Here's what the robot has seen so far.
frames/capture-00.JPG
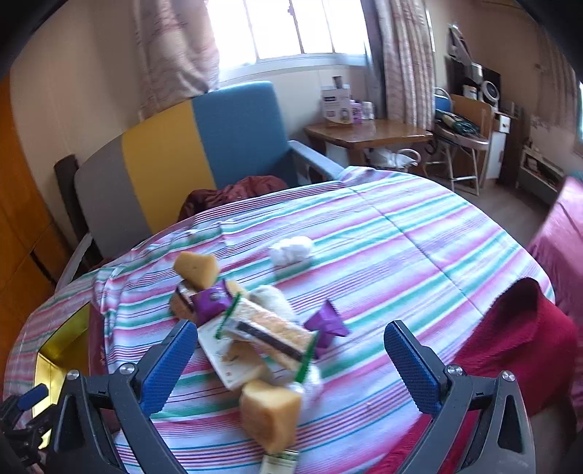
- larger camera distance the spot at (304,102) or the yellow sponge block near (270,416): The spot at (304,102).
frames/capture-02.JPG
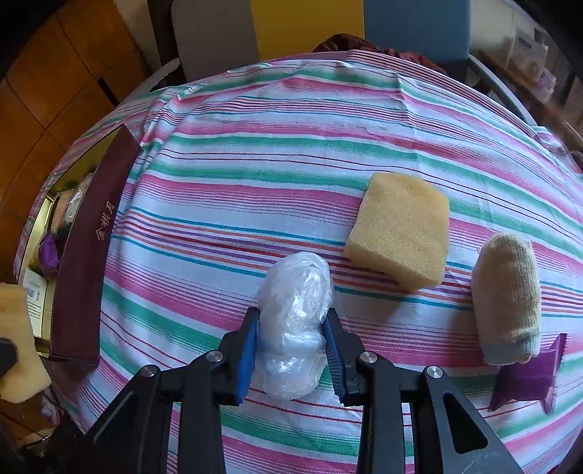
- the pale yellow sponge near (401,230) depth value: 107 millimeters.
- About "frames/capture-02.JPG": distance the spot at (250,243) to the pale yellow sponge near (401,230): 98 millimeters.
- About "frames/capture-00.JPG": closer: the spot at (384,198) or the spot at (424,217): The spot at (424,217).
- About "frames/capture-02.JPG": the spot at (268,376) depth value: 95 millimeters.
